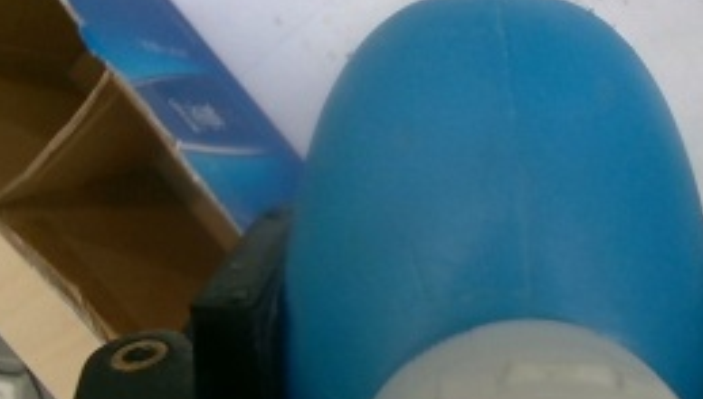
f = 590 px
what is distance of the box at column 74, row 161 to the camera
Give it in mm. It's about 339 millimetres away.
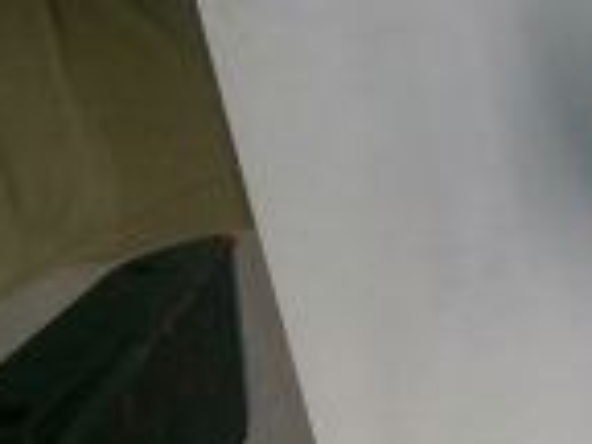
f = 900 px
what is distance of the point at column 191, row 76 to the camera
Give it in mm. It's about 479 millimetres away.
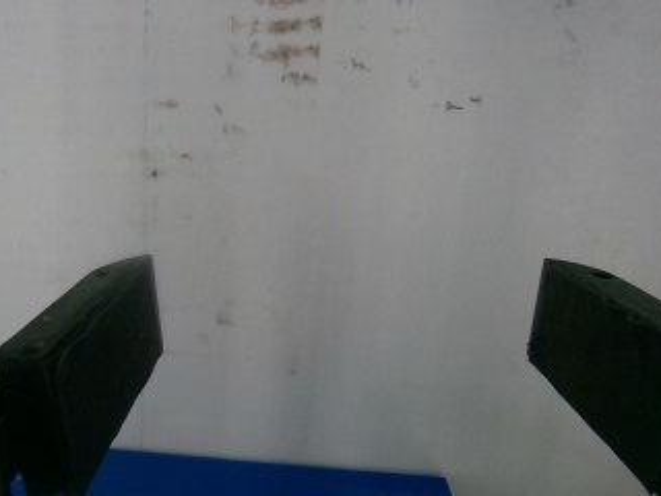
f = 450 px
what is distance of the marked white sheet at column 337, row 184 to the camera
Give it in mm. It's about 204 millimetres away.
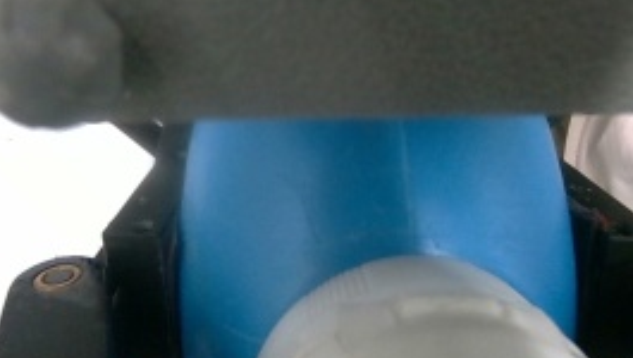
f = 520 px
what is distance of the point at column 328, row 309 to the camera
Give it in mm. It's about 65 millimetres away.
